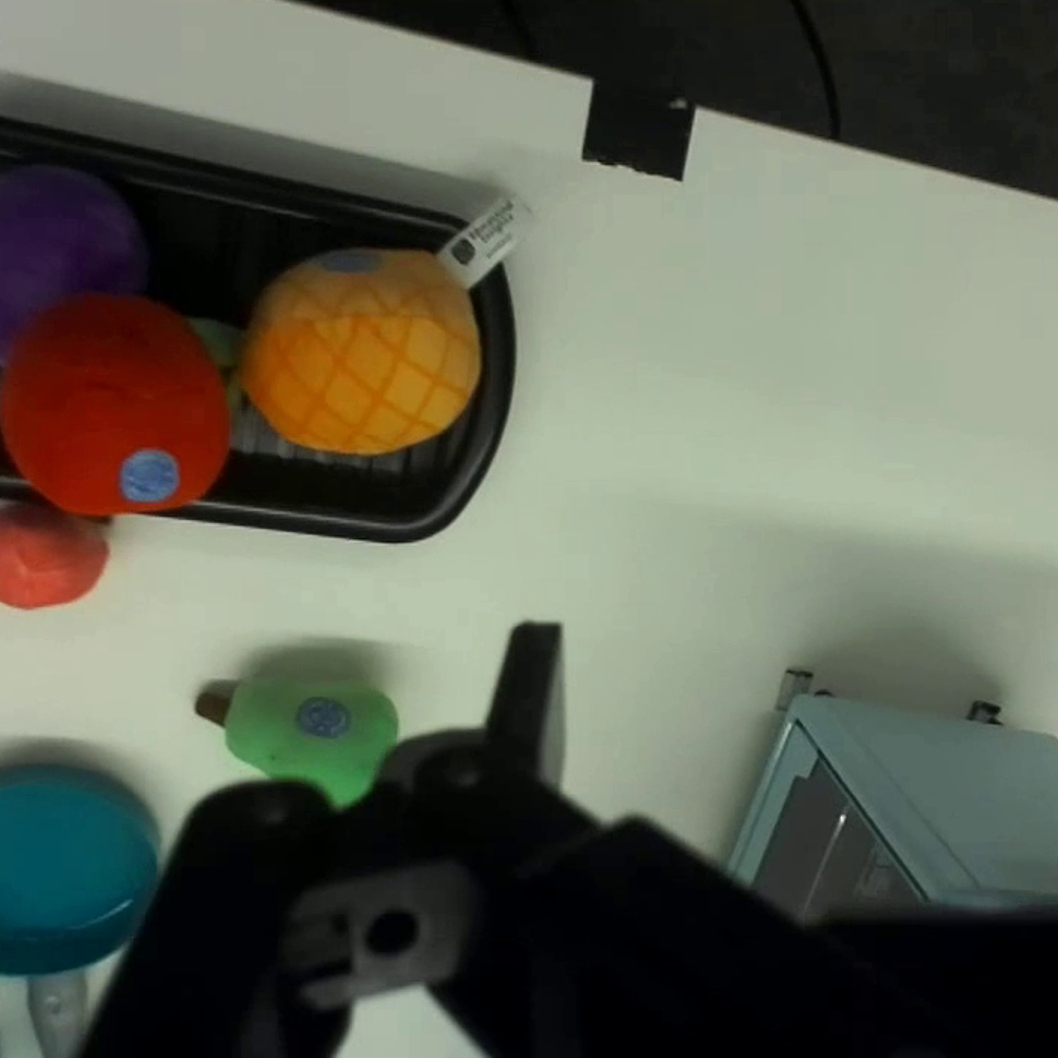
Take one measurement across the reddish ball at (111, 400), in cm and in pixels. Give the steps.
Physical span: about 7.8 cm
Opposite edges: (102, 296), (122, 511)
Apparent span = sqrt((122 - 102)^2 + (511 - 296)^2) = 216 px
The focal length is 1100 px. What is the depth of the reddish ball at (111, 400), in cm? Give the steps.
Depth = focal length * physical span / apparent span = 1100 * 7.8 / 216 = 39.7 cm
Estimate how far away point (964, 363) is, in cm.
60.0
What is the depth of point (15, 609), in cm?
47.9
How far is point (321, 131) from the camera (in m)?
0.48
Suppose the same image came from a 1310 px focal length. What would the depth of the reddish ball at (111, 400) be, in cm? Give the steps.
Depth = focal length * physical span / apparent span = 1310 * 7.8 / 216 = 47.3 cm
